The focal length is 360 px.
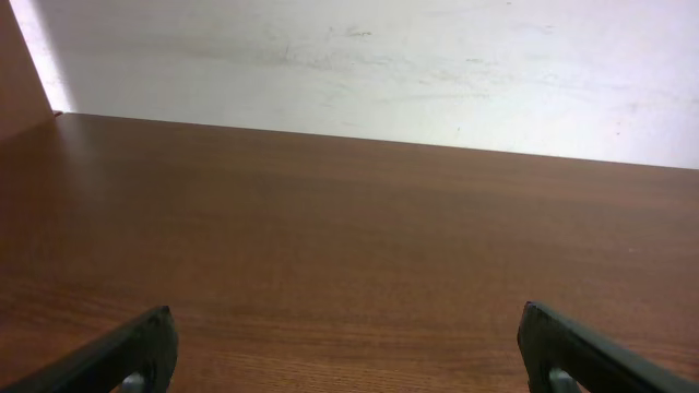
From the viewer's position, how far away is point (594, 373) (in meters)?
0.067

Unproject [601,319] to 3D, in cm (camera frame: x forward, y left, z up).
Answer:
(32.0, -22.9, -11.2)

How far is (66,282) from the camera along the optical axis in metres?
0.311

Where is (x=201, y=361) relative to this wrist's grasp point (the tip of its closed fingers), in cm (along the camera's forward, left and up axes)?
(16.4, 10.9, -8.8)

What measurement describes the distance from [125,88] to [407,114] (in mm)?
489

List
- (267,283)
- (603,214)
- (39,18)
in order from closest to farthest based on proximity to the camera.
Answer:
(267,283), (603,214), (39,18)

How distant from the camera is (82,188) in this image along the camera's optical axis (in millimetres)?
435

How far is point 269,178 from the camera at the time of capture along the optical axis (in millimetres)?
485

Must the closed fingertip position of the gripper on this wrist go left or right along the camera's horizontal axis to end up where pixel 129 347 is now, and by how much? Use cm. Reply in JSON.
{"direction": "left", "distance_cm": 4.6}

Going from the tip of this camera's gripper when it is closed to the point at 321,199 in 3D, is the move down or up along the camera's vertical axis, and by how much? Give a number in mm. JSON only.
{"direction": "up", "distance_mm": 31}

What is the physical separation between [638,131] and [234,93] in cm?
68.0

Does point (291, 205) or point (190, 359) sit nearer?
point (190, 359)

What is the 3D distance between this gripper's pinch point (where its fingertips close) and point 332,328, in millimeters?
212

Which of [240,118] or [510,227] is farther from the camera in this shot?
[240,118]

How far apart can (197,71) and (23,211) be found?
31.6 centimetres

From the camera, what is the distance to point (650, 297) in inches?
13.66

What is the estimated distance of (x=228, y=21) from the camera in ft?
1.764

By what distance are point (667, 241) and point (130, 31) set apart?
81.2cm

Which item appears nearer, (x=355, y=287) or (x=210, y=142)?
(x=355, y=287)

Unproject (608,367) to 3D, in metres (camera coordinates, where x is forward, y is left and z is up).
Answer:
(0.064, -0.047, -0.031)

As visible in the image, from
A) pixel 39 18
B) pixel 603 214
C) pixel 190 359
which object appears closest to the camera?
pixel 190 359

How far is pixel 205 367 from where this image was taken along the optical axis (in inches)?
10.10

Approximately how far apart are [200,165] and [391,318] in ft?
1.154

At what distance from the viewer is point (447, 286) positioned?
0.342 meters

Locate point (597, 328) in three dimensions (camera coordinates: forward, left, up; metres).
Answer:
(0.312, -0.220, -0.116)

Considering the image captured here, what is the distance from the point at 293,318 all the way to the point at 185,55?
48.1cm

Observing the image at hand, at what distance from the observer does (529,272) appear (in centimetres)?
36.6
